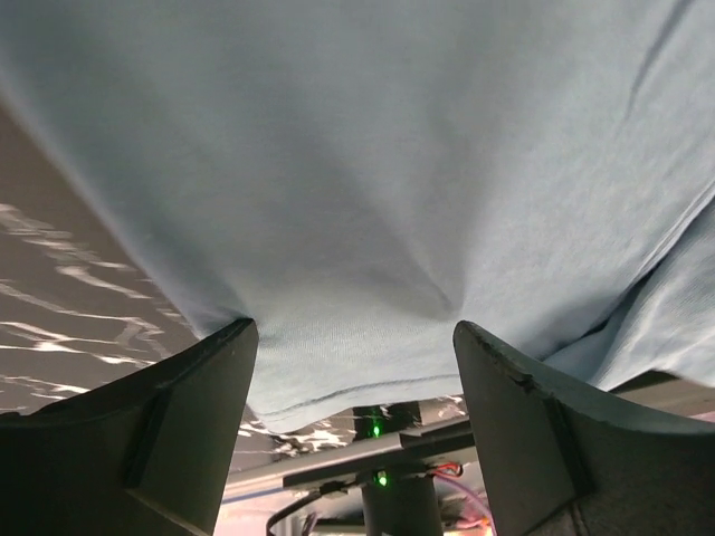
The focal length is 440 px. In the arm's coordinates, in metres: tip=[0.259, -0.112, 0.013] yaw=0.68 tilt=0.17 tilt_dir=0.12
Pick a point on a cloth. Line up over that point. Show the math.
Cloth: at (361, 175)
Spot straight below the gripper: (352, 318)
Offset right in the picture ≈ 0.003 m
Offset up in the picture ≈ 0.062 m
Picture right, in the arm's axes = (cos(yaw), sin(yaw)) = (cos(0.68), sin(0.68)) = (0.778, 0.629)
Picture up, in the arm's axes = (-sin(yaw), cos(yaw)) = (-0.629, 0.778)
Move = offset right × picture right + offset up × picture up = 0.003 × (0.778, 0.629) + 0.062 × (-0.629, 0.778) = (-0.037, 0.050) m
Target = tip + move = (0.259, -0.112) + (-0.037, 0.050) = (0.222, -0.062) m
Distance to move = √((-0.037)² + 0.050²) = 0.062 m
Already lined up (within 0.02 m)? 0.062 ≥ 0.02, so no
